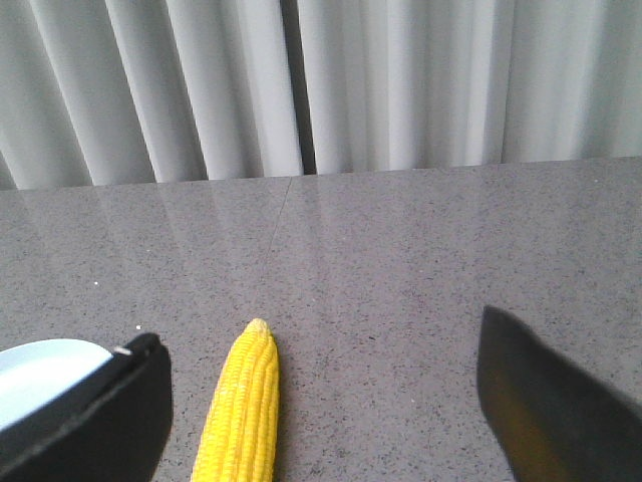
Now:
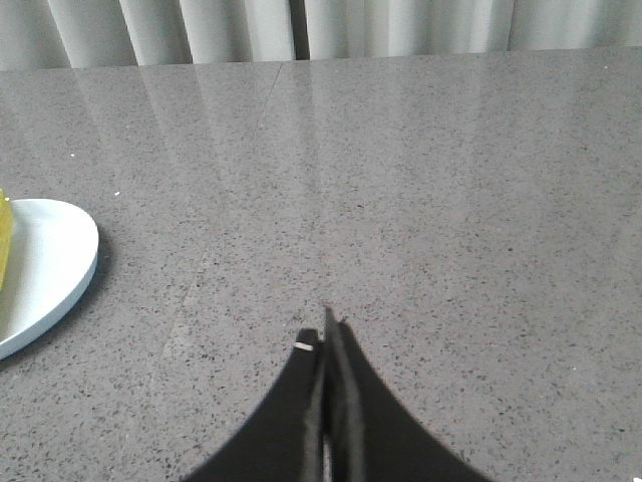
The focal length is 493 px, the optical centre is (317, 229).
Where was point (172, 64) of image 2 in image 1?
[188, 181]
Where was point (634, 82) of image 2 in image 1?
[624, 197]
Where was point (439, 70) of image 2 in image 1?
[439, 185]
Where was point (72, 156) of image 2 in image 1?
[96, 284]
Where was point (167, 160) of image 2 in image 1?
[185, 287]
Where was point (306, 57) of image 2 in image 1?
[313, 172]
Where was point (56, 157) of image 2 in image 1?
[81, 285]
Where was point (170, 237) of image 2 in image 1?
[190, 376]
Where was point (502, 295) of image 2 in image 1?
hidden
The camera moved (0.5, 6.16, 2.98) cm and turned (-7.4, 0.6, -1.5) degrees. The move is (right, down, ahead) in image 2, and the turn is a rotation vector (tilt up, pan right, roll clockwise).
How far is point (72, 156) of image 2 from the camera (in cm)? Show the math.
Match in image 1: (96, 284)
Lens distortion: small
With the camera's turn undone = (96, 284) rotated by (7.4, -0.6, 1.5) degrees = (90, 214)
Parallax in y = 214 - 156 = 58 px
Pixels from centre = 214 - 229 = -15 px
Depth = (focal length * move down - pixels from centre * move ahead) / parallax = (493 * 6.16 - (-15) * 2.98) / 58 = (3036.88 - (-44.7)) / 58 = 3081.58 / 58 = 53.1 cm
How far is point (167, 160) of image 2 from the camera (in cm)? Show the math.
Match in image 1: (185, 287)
Lens distortion: small
With the camera's turn undone = (185, 287) rotated by (7.4, -0.6, 1.5) degrees = (180, 220)
Parallax in y = 220 - 160 = 60 px
Pixels from centre = 220 - 229 = -9 px
Depth = (focal length * move down - pixels from centre * move ahead) / parallax = (493 * 6.16 - (-9) * 2.98) / 60 = (3036.88 - (-26.82)) / 60 = 3063.7 / 60 = 51.1 cm
